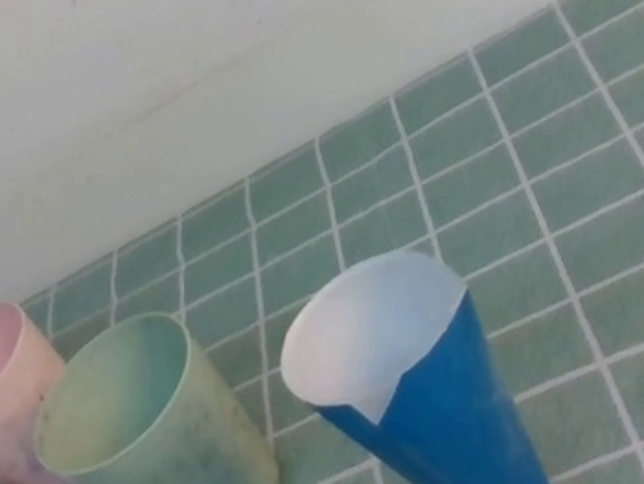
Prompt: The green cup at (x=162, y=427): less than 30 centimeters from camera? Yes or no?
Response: No

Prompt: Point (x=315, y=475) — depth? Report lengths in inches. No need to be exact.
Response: 19 inches

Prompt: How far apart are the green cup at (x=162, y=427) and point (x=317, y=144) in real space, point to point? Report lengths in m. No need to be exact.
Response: 0.28 meters

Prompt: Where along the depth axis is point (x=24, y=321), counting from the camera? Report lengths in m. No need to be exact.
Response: 0.52 meters

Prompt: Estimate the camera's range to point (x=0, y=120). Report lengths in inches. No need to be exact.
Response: 25 inches

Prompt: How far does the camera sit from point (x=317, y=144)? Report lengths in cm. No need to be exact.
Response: 66 centimeters

